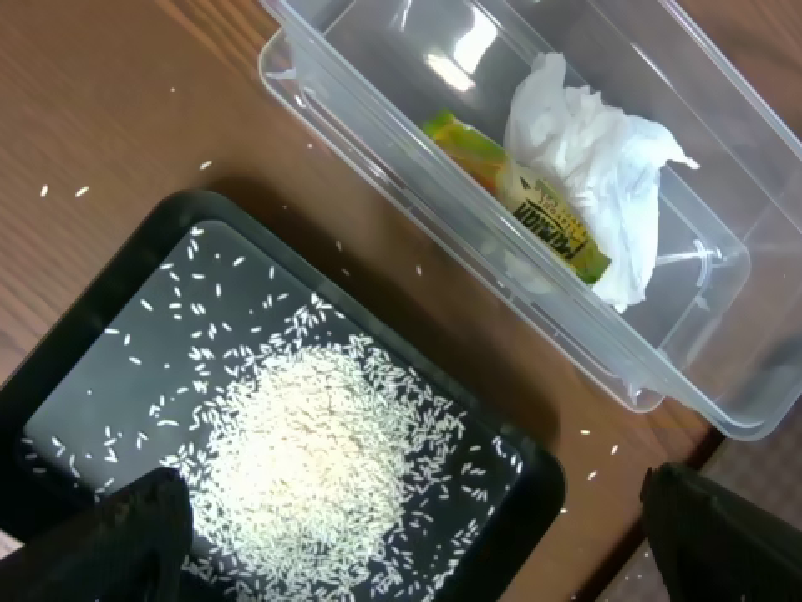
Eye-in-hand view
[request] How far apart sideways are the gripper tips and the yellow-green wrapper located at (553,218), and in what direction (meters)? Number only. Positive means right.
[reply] 0.078
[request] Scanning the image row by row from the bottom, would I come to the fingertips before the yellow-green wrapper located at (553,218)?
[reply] yes
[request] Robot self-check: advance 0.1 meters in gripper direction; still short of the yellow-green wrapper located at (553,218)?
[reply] yes
